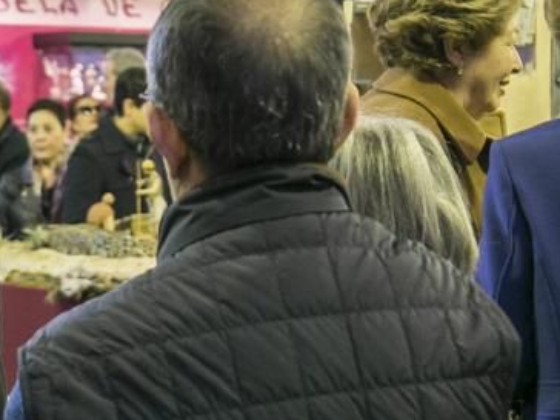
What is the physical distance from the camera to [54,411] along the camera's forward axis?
1.44 m

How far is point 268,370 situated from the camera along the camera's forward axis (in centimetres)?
150

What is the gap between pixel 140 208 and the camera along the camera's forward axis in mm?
6190

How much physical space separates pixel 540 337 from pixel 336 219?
94 centimetres

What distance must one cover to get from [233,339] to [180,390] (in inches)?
2.5

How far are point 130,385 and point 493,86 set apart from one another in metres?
1.60

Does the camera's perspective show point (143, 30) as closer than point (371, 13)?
No

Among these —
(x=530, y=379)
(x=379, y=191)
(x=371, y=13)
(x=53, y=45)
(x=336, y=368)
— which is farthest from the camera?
(x=53, y=45)

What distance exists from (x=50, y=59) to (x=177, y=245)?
8.01 m

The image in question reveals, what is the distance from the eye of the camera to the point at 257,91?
1548mm

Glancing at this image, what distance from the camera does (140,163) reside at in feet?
19.5

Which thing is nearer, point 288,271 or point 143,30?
point 288,271

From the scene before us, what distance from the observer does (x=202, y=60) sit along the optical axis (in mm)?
1550

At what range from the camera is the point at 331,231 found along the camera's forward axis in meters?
1.58

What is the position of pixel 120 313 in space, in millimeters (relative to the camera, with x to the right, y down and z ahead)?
(-134, 87, 1494)

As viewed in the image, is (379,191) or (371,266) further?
(379,191)

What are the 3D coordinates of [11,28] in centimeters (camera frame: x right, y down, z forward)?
(-143, -97, 943)

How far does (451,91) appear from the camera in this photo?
2917 millimetres

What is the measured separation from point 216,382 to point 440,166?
2.47 ft

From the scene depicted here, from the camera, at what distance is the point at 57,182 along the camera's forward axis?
26.4 ft

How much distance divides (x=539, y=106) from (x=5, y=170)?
3.48 metres

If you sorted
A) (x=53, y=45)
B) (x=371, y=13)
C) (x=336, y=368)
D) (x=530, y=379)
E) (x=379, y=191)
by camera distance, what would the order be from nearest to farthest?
(x=336, y=368) → (x=379, y=191) → (x=530, y=379) → (x=371, y=13) → (x=53, y=45)

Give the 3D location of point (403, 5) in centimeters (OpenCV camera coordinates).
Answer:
(20, -33, 293)
